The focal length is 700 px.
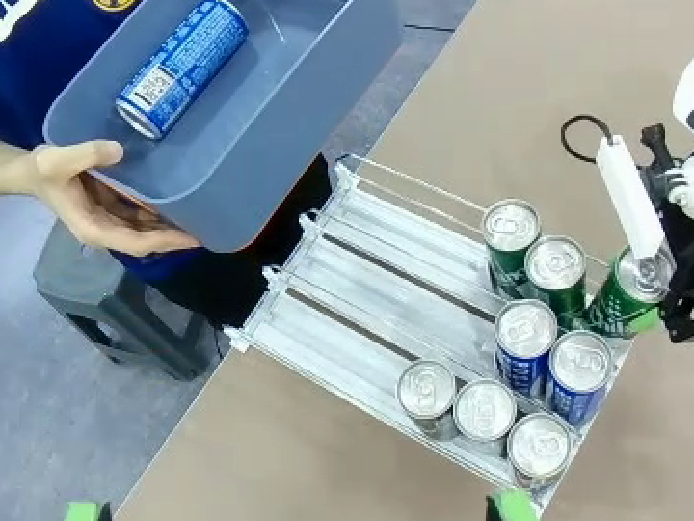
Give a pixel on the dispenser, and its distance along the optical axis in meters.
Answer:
(357, 259), 0.772 meters

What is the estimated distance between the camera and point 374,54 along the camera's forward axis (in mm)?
560

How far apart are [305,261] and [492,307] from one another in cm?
21.7

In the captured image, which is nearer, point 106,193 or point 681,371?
point 106,193

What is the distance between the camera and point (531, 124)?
0.797 meters

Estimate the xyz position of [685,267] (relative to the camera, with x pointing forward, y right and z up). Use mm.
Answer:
(446, 236, -3)

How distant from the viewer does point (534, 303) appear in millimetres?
562

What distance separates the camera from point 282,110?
0.501 m

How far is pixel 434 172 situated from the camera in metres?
0.799

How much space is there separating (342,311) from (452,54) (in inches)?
14.56

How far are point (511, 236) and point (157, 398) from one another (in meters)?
1.382

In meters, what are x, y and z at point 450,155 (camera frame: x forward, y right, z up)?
(0.805, 0.121, 0.123)

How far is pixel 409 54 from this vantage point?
2.106 meters

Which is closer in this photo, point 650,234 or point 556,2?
point 650,234

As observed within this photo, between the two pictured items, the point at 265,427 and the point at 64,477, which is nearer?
the point at 265,427

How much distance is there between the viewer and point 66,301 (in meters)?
1.467

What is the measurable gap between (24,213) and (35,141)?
1673 millimetres

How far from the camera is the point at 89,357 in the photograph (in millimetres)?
1853
